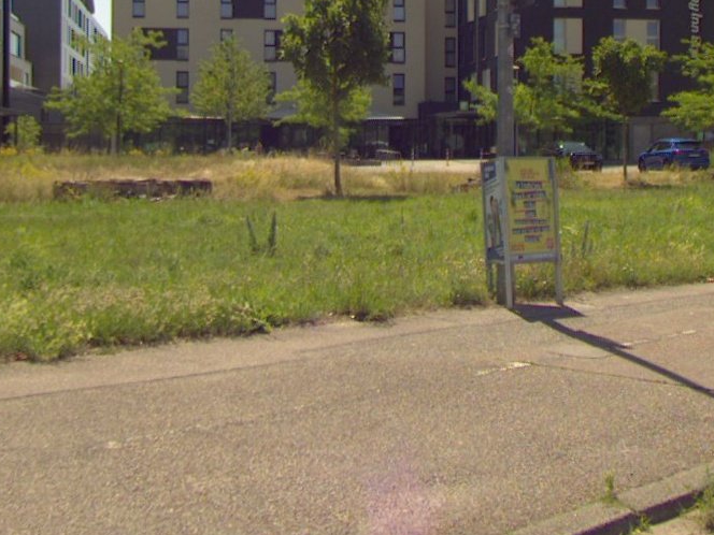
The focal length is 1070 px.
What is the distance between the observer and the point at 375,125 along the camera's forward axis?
7827cm

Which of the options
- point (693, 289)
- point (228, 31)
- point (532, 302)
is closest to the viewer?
point (532, 302)

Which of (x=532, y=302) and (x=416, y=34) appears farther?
(x=416, y=34)

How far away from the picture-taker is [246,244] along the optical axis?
41.2ft

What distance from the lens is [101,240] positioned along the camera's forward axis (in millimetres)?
13120

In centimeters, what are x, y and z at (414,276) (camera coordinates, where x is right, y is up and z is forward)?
(53, -8, 1011)

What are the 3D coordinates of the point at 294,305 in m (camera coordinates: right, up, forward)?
(-0.49, -0.28, 8.32)

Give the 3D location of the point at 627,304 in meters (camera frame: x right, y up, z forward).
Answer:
(2.33, -0.29, 9.49)

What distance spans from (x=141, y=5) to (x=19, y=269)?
6926 centimetres

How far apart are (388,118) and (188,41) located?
611 inches

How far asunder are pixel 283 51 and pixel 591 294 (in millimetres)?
18145

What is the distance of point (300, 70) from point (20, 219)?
1216 cm

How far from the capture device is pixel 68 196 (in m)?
21.5

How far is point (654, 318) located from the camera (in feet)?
28.8

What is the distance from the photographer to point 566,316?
344 inches

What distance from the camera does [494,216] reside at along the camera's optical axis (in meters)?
9.68

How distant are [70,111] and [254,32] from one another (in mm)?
33877

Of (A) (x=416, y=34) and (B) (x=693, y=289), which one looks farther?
(A) (x=416, y=34)

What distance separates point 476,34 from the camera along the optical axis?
7680cm

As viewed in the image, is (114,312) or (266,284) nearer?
(114,312)

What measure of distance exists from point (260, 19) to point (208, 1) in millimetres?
3984

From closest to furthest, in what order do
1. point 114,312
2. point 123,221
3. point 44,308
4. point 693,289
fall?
point 44,308, point 114,312, point 693,289, point 123,221

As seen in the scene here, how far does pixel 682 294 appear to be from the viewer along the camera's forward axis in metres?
10.1
